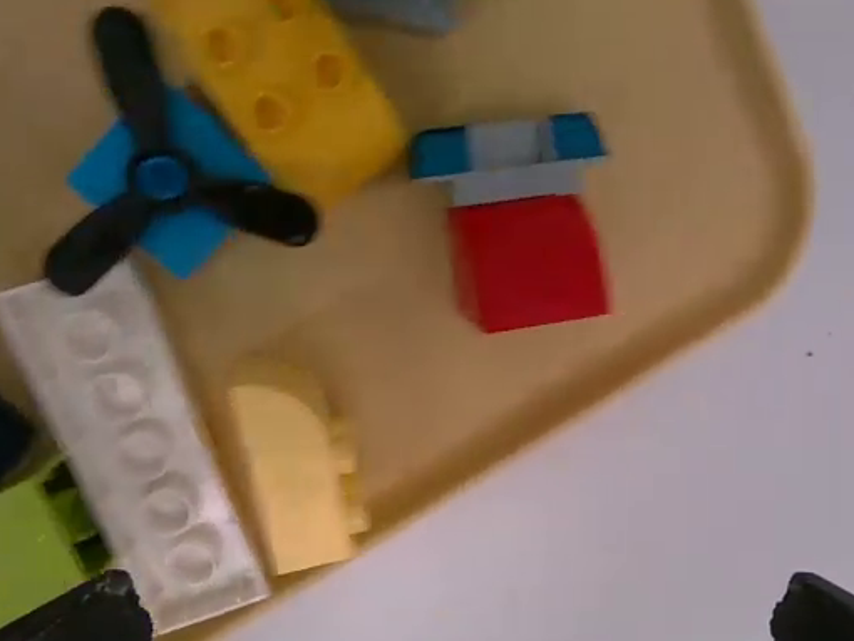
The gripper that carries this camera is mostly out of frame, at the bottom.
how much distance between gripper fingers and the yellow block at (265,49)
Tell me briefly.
0.12 meters from the fingertips.
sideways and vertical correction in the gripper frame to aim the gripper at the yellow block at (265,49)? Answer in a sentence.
It's 0.04 meters to the left and 0.07 meters up in the gripper's frame.
